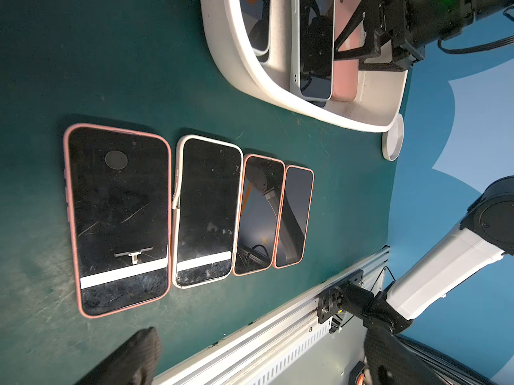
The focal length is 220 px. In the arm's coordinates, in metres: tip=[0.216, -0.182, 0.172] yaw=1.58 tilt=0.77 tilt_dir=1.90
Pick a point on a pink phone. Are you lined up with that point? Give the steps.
Pink phone: pixel (345, 80)
Spot straight below the gripper: (154, 231)
Gap right in the picture ~ 0.315 m
Gap up in the picture ~ 0.173 m
Picture right, in the arm's axes = (cos(yaw), sin(yaw)) = (cos(1.58), sin(1.58)) = (-0.009, 1.000)
Picture up, in the arm's axes = (-sin(yaw), cos(yaw)) = (-1.000, -0.009)
Move = gap right * picture right + gap up * picture up = 0.315 * (-0.009, 1.000) + 0.173 * (-1.000, -0.009) = (-0.176, 0.313) m
Goal = tip + move = (0.216, -0.182) + (-0.176, 0.313) = (0.040, 0.131) m
Length of the move = sqrt((-0.176)**2 + 0.313**2) = 0.359 m
Lined up (within 0.02 m)? 0.359 >= 0.02, so no
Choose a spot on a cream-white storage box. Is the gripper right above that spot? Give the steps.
Cream-white storage box: pixel (242, 66)
Spot straight below the gripper: (154, 231)
Gap right in the picture ~ 0.060 m
Gap up in the picture ~ 0.128 m
Picture right, in the arm's axes = (cos(yaw), sin(yaw)) = (cos(1.58), sin(1.58)) = (-0.009, 1.000)
Picture up, in the arm's axes = (-sin(yaw), cos(yaw)) = (-1.000, -0.009)
Move = gap right * picture right + gap up * picture up = 0.060 * (-0.009, 1.000) + 0.128 * (-1.000, -0.009) = (-0.129, 0.059) m
Goal = tip + move = (0.216, -0.182) + (-0.129, 0.059) = (0.087, -0.123) m
Length of the move = sqrt((-0.129)**2 + 0.059**2) = 0.142 m
Lined up (within 0.02 m)? 0.142 >= 0.02, so no
